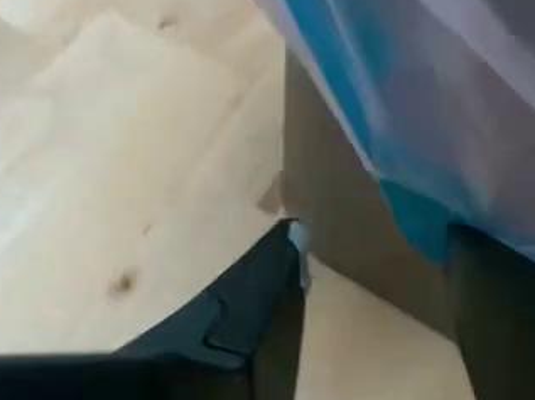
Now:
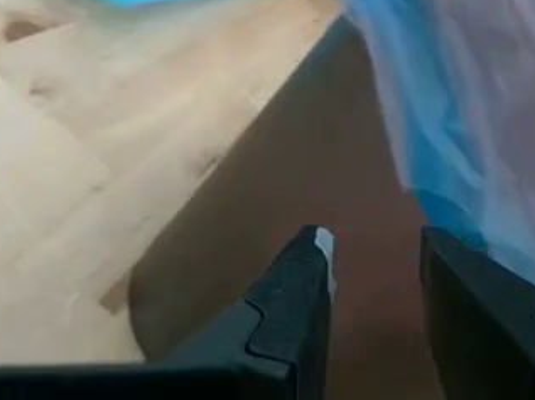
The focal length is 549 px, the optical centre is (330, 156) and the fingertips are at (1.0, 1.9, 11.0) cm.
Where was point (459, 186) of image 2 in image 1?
[420, 169]
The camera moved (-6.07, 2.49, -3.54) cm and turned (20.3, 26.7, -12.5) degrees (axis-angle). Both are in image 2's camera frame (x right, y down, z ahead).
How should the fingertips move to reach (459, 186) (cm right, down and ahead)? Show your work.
In image 1: (420, 169)
Lens distortion: small
Corrected for the turn = (420, 169) rotated by (-20.3, -26.7, 12.5) degrees = (124, 372)
Disparity in x = 124 - 459 = -335 px
Pixels from centre = 124 - 330 = -206 px
Depth = (focal length * move right - pixels from centre * move ahead) / disparity = (549 * (-6.07) - (-206) * (-3.54)) / (-335) = (-3332.43 - 729.24) / (-335) = -4061.67 / (-335) = 12.1 cm
Right of the camera = (x - centre x) * depth / focal length = (459 - 330) * 12.1 / 549 = 2.8 cm
Down from the camera = (y - centre y) * depth / focal length = (186 - 156) * 12.1 / 549 = 0.7 cm
From the fingertips = (right, down, depth) - fingertips = (2.8, 0.7, 12.1) - (1.0, 1.9, 11.0) = (1.8, -1.2, 1.1) cm
Between the fingers? no
